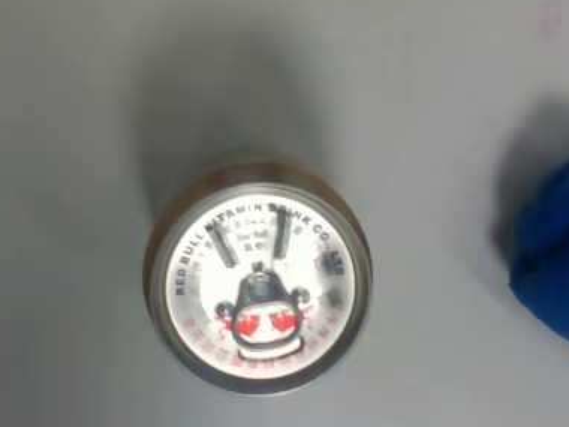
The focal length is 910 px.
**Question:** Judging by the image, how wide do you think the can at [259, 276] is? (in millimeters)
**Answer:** 61

